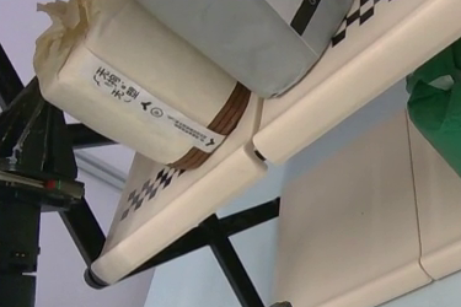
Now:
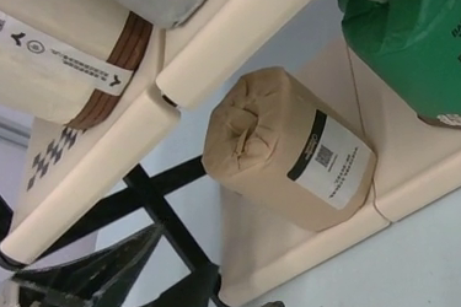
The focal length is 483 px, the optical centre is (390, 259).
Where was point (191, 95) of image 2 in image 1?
[280, 152]
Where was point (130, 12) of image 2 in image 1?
[237, 87]
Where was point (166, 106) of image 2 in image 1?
[256, 159]
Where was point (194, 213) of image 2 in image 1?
[253, 256]
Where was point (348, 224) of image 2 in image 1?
[393, 277]
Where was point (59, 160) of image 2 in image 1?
[154, 196]
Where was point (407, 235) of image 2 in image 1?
[447, 293]
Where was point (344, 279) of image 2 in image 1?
out of view
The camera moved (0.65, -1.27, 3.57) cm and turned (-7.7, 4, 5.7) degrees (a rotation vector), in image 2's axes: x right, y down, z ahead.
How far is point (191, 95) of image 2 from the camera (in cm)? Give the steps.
Same point in image 1: (280, 152)
Lens distortion: small
With the camera's turn undone = (280, 152) rotated by (7.7, -4, -5.7) degrees = (225, 93)
Shift in x = 225 - 191 = 34 px
Pixels from centre = 225 - 390 = -165 px
Depth = (focal length * move right - pixels from centre * move ahead) / shift = (483 * 0.65 - (-165) * 3.57) / 34 = (313.95 - (-589.05)) / 34 = 903 / 34 = 26.6 cm
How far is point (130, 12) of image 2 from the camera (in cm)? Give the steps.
Same point in image 1: (237, 87)
Lens distortion: small
With the camera's turn undone = (237, 87) rotated by (7.7, -4, -5.7) degrees = (167, 23)
Shift in x = 167 - 130 = 37 px
Pixels from centre = 167 - 390 = -223 px
Depth = (focal length * move right - pixels from centre * move ahead) / shift = (483 * 0.65 - (-223) * 3.57) / 37 = (313.95 - (-796.11)) / 37 = 1110.06 / 37 = 30.0 cm
